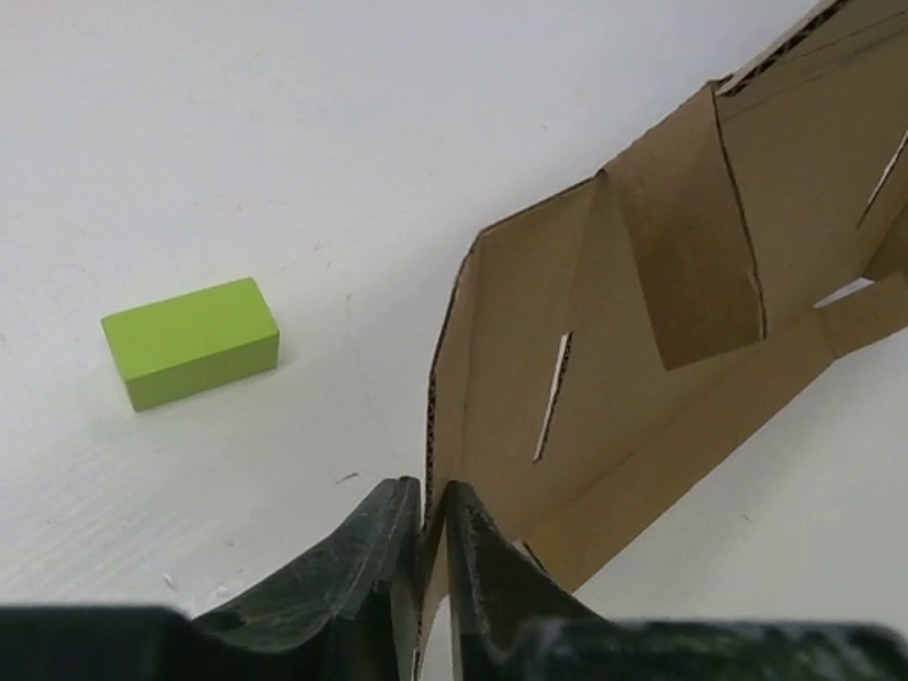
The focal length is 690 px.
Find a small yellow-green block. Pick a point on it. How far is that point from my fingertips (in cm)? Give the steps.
Where the fingertips would meet: at (431, 490), depth ≈ 15.0 cm
Small yellow-green block: at (190, 340), depth ≈ 22.1 cm
Forward = object depth - fingertip depth = 22.1 - 15.0 = 7.1 cm
Right of the fingertips ≈ -7.9 cm
Down from the fingertips ≈ -4.0 cm
Straight-line distance = √(forward² + right² + down²) = √(7.1² + (-7.9)² + (-4.0)²) = 11.3 cm
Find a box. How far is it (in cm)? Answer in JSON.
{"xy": [710, 285], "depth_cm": 14.5}
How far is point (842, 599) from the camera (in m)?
0.27
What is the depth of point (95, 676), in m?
0.03
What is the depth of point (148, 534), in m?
0.21
